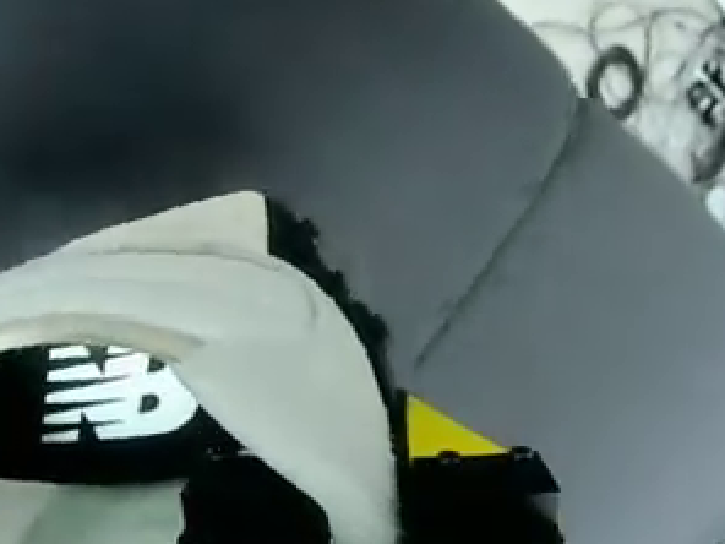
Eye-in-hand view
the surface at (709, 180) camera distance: 1.304 m
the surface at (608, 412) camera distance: 0.484 m
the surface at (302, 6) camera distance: 0.251 m
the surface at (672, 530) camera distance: 0.749 m
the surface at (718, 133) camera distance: 1.274 m
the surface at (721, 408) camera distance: 0.576 m
